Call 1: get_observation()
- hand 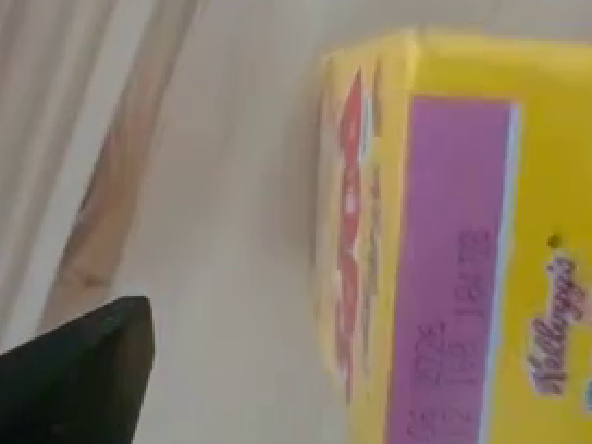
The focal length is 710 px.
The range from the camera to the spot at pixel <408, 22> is 20 cm.
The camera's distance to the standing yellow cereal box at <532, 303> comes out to 8 cm.
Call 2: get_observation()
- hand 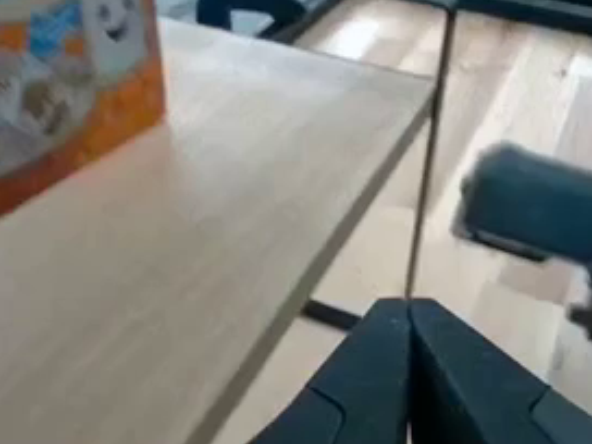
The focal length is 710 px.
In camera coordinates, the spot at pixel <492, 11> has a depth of 70 cm.
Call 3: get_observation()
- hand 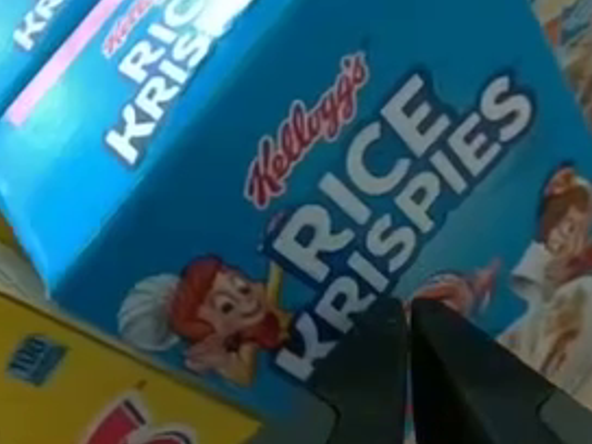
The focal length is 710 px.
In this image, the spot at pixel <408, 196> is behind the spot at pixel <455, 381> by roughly 3 cm.
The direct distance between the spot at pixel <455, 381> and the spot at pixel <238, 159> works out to 4 cm.
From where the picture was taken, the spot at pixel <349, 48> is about 9 cm away.
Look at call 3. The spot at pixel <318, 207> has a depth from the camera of 10 cm.
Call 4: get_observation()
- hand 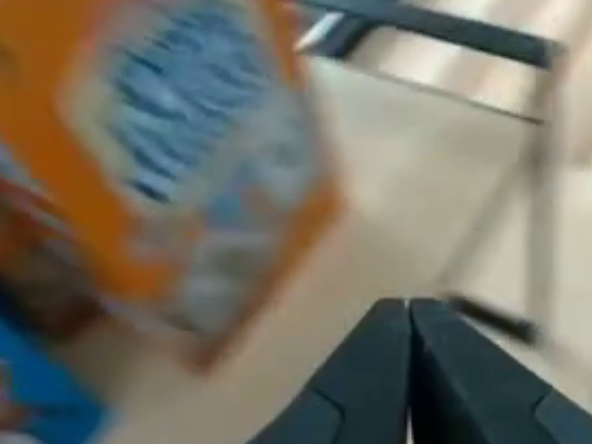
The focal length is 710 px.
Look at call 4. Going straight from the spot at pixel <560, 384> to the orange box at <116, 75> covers 26 cm.
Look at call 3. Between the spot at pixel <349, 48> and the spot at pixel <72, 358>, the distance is 5 cm.
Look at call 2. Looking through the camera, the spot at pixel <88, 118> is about 21 cm away.
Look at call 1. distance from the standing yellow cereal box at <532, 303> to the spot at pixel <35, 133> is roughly 16 cm
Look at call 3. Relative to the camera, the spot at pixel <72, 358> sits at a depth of 9 cm.
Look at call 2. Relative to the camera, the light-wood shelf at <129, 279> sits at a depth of 18 cm.
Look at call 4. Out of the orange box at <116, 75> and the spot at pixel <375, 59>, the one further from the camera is the spot at pixel <375, 59>.
